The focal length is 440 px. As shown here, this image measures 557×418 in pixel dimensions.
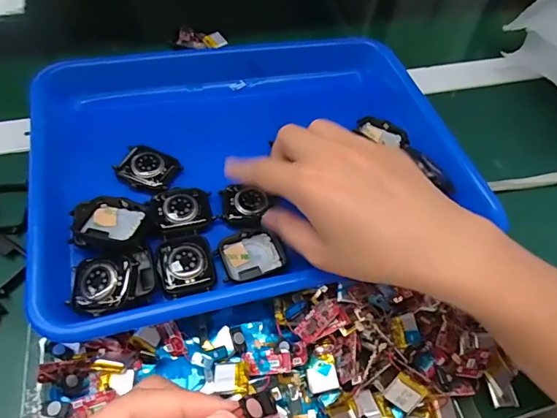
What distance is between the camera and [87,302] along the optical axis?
0.263 m

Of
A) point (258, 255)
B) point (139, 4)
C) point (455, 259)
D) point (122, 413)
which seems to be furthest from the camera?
point (139, 4)

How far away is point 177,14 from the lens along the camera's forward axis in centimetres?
229.6

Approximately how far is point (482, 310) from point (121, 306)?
20.1cm

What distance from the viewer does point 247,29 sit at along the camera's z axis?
2.388 meters

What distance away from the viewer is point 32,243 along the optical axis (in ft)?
0.893

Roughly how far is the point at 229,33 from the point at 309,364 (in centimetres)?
239.1

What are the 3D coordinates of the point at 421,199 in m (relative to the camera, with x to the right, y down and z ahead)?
(0.074, -0.005, 0.230)

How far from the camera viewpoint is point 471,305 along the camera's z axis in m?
0.224

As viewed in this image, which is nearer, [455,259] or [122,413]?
[122,413]

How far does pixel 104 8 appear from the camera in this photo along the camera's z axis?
108.4 centimetres

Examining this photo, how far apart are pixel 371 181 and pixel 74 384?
0.673 feet

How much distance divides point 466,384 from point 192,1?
7.890ft

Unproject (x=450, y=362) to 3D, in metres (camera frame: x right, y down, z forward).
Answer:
(0.109, 0.098, 0.285)

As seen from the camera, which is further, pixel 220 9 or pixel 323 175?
pixel 220 9

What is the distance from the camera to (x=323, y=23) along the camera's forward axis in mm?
2289

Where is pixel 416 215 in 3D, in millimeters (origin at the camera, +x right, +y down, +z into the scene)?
(69, 4, 223)

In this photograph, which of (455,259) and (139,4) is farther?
(139,4)

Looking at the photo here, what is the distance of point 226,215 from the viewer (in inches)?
12.63

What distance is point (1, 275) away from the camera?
298 mm

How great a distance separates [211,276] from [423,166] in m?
0.182

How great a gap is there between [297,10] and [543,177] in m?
2.144

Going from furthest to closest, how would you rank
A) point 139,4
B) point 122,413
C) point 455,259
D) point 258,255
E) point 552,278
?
point 139,4 > point 258,255 > point 552,278 > point 455,259 > point 122,413
